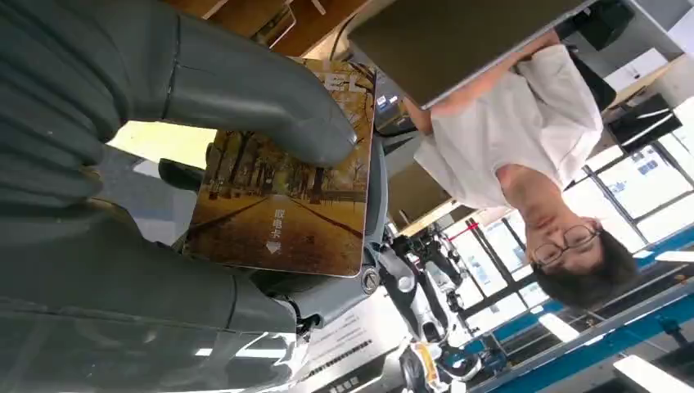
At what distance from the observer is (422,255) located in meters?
4.612

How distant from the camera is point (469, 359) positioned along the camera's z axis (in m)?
2.081

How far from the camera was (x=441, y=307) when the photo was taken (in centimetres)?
198.1

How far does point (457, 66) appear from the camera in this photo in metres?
0.291

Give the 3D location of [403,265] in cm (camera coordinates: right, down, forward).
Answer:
(31.3, 36.8, 197.1)

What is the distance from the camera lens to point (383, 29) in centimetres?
35.5

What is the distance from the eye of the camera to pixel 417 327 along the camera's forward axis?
6.227 feet

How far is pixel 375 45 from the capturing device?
0.349 metres

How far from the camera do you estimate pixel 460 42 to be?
0.301 metres

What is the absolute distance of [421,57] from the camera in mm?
314
